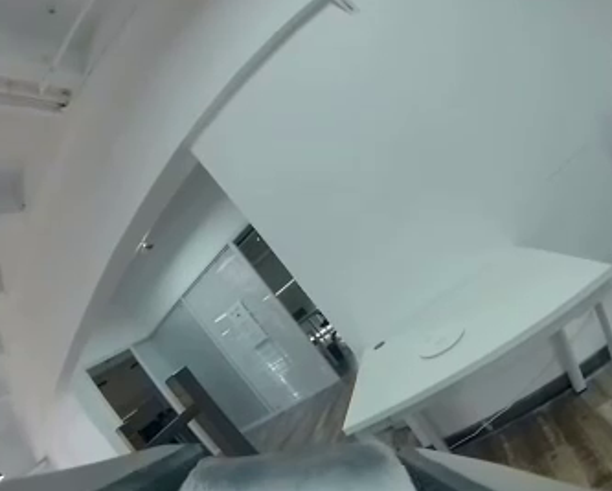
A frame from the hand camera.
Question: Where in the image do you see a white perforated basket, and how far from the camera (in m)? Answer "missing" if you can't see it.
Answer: missing

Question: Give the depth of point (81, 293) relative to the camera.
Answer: 1.84 metres

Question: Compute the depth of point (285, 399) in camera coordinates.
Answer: 3.74 metres

